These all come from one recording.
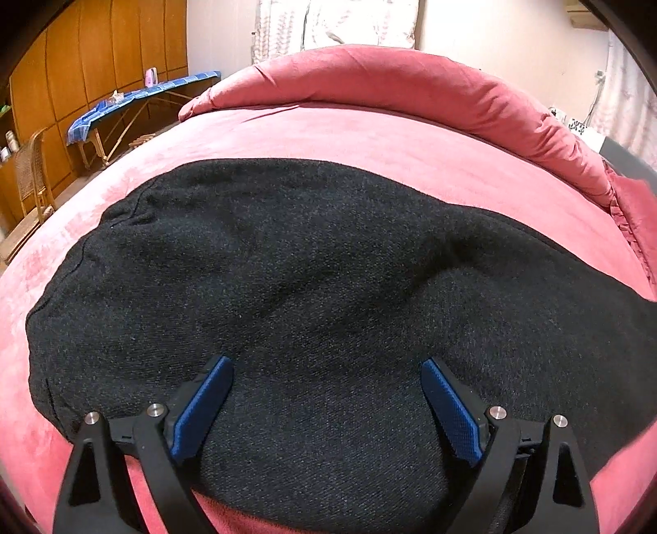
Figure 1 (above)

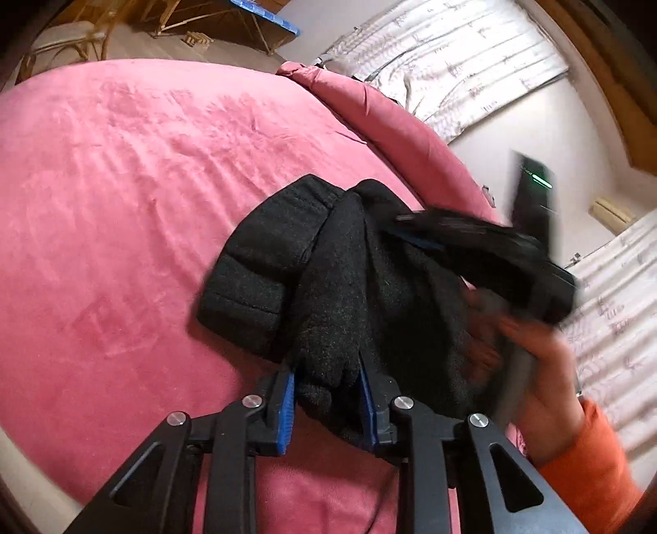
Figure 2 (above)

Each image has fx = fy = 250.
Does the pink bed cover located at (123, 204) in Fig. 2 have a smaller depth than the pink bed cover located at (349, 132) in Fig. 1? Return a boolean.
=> True
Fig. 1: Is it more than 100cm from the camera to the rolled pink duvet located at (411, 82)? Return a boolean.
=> False
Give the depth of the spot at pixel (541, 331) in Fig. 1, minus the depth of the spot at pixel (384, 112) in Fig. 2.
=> -49.9cm
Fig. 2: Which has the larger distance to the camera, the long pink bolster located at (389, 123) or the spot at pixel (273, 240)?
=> The long pink bolster located at (389, 123)
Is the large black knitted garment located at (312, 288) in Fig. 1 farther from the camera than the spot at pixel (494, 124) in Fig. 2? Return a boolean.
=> False
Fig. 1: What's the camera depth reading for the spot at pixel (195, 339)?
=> 10.8cm
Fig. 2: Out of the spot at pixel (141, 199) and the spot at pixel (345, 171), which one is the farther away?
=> The spot at pixel (345, 171)
